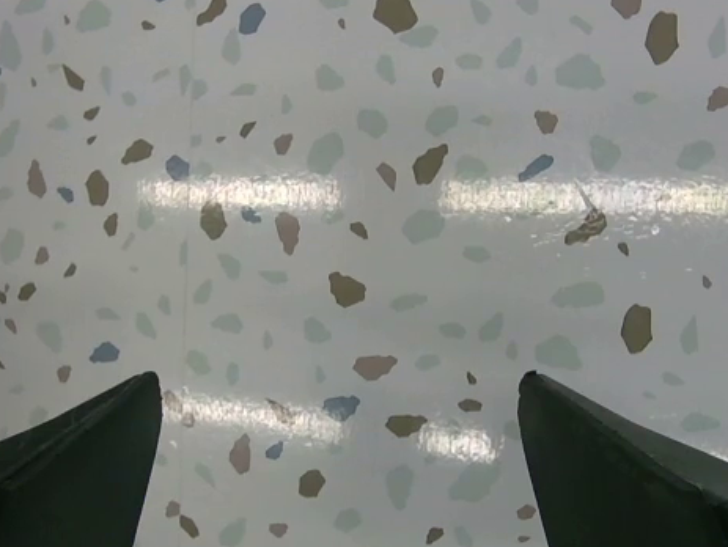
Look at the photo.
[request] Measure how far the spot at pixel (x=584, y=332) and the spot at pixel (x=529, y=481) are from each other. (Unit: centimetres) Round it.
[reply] about 7 centimeters
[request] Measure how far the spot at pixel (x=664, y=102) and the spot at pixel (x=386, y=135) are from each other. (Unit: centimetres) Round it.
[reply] about 12 centimeters
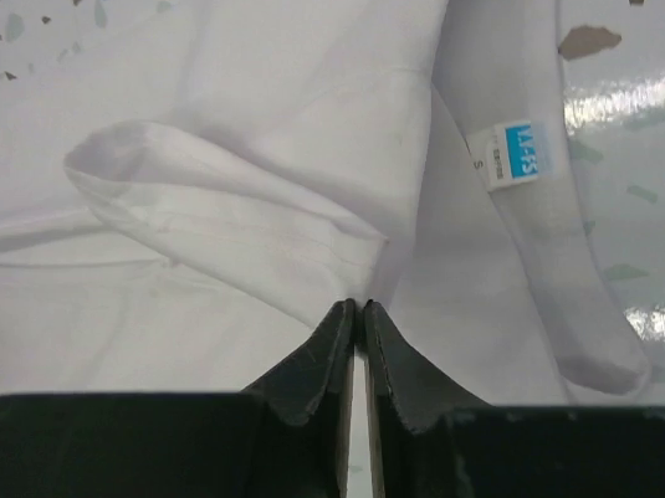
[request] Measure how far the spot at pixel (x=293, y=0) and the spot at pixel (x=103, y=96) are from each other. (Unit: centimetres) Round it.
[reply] about 14 centimeters
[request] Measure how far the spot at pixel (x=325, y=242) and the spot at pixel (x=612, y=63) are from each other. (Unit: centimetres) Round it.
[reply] about 13 centimeters
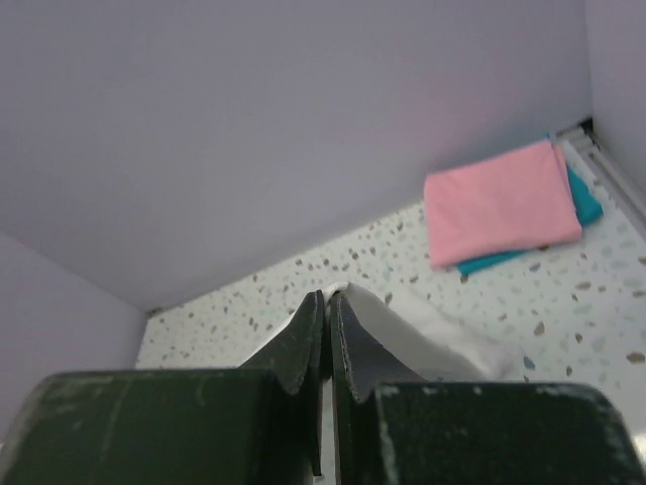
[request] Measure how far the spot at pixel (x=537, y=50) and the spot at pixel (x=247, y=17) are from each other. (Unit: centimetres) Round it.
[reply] about 46 centimeters
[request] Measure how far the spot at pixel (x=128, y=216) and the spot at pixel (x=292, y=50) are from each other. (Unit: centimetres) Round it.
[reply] about 51 centimeters
